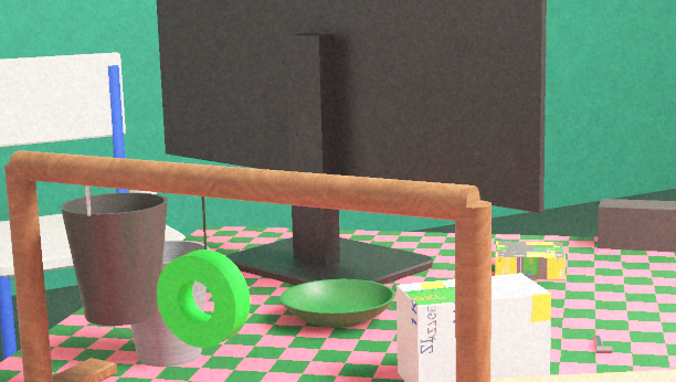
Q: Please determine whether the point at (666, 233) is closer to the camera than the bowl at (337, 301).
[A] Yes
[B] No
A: [B] No
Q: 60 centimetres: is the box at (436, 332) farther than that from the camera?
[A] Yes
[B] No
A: [A] Yes
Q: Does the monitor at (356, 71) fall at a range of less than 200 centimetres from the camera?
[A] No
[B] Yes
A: [B] Yes
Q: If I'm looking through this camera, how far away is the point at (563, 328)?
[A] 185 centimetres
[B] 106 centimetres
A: [B] 106 centimetres
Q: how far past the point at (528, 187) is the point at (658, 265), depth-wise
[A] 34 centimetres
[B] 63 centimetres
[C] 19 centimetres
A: [C] 19 centimetres
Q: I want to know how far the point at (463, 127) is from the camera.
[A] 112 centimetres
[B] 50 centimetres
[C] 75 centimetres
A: [A] 112 centimetres
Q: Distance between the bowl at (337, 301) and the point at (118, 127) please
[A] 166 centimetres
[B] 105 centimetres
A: [A] 166 centimetres
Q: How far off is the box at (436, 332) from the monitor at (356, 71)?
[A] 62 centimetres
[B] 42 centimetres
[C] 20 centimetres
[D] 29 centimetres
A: [B] 42 centimetres
